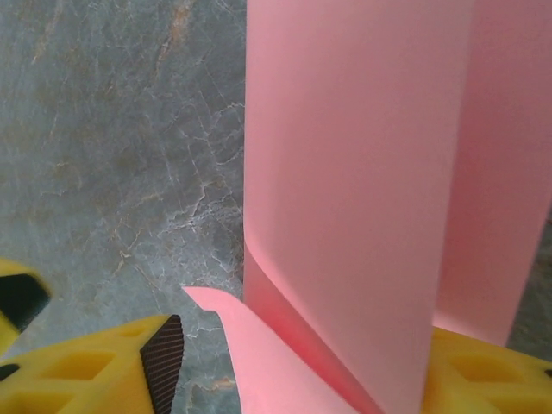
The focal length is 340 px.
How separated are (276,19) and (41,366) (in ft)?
0.37

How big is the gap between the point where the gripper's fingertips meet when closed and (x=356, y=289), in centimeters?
2.7

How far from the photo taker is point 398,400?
0.08 metres

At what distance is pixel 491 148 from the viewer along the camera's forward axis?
8.3 centimetres

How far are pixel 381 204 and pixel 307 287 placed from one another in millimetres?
41

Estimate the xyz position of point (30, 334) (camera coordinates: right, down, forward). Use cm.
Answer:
(-33.5, 17.5, 45.0)

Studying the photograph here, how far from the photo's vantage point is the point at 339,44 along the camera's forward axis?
99 millimetres

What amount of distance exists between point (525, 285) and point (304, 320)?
6.8 centimetres

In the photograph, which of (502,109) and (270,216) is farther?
(270,216)

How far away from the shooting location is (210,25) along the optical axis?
5.28 inches

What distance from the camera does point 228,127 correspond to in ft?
0.46

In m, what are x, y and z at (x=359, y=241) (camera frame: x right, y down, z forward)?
(0.024, 0.011, 0.103)

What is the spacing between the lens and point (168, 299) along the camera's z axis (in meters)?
0.20

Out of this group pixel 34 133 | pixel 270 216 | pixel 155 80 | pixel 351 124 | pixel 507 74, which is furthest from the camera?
pixel 34 133

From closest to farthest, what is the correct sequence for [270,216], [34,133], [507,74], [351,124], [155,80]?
[507,74], [351,124], [270,216], [155,80], [34,133]

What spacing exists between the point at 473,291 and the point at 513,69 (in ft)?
0.19

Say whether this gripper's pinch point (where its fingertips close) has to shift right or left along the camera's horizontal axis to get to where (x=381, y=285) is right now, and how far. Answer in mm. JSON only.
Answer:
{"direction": "right", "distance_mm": 30}

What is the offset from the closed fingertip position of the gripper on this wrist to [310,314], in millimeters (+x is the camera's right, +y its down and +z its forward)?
(11, 4, 25)

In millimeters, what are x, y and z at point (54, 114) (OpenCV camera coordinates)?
(-168, -67, 249)

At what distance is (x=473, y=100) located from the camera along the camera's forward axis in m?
0.08

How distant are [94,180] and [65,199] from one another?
0.200 feet

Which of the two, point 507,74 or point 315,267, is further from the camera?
point 315,267

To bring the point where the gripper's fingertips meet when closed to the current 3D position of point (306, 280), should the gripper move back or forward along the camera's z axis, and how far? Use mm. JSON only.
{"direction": "forward", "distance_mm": 26}

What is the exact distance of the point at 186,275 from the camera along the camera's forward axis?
0.593 ft

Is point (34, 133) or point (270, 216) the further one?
point (34, 133)

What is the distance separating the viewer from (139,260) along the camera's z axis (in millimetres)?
211

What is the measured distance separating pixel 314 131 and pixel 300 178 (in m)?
0.02
